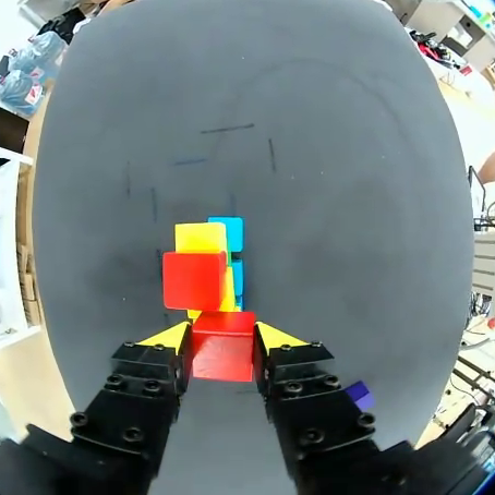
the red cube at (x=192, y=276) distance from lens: 4 inches.
